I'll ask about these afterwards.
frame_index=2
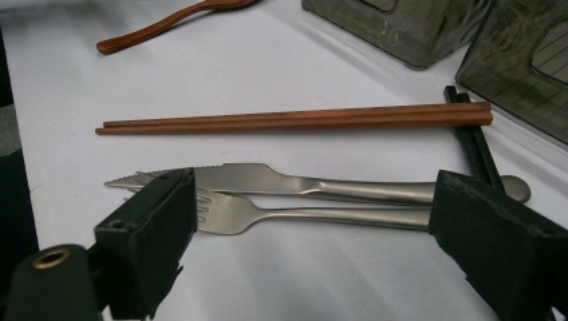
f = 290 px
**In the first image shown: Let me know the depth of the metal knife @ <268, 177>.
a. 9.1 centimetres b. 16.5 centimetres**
b

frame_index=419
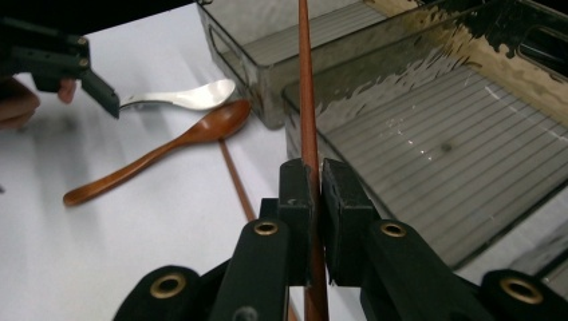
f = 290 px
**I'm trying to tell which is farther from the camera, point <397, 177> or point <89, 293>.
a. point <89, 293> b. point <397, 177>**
b

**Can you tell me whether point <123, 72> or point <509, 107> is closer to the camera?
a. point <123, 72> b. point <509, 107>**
b

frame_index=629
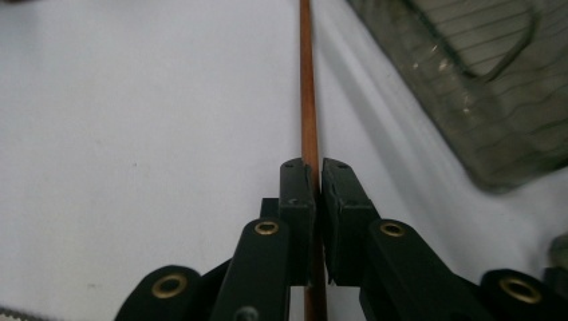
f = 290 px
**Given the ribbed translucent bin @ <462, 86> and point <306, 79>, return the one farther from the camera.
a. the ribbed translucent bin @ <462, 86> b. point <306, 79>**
b

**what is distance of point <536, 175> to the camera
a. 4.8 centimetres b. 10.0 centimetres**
b

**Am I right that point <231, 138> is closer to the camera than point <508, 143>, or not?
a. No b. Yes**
a

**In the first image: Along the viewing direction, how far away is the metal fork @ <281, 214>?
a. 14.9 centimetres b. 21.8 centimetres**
a

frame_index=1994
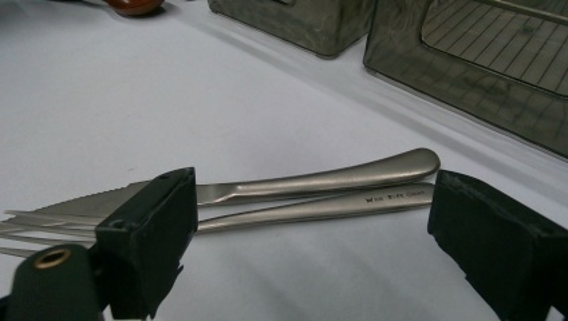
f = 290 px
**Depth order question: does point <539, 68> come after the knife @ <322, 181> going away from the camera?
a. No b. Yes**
b

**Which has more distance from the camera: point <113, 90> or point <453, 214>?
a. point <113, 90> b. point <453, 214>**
a

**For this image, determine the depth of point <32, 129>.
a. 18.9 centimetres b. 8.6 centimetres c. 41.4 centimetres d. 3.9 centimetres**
a

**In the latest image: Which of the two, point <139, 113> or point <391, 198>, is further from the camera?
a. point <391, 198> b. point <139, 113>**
b

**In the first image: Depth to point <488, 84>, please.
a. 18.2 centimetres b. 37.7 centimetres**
a

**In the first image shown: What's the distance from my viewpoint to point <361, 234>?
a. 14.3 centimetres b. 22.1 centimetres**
a

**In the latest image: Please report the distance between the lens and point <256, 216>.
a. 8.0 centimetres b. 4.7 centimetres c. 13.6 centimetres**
c

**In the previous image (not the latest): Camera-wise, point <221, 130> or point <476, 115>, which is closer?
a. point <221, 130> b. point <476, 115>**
b

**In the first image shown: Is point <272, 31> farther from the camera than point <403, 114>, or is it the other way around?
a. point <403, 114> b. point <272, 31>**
b

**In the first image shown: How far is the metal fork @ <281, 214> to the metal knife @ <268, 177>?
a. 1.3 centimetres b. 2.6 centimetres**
b

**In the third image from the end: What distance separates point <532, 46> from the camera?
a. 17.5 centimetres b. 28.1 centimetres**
b

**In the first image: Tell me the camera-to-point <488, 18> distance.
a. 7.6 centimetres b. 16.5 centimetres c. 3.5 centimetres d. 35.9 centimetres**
b

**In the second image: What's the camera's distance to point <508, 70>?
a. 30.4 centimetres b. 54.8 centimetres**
a

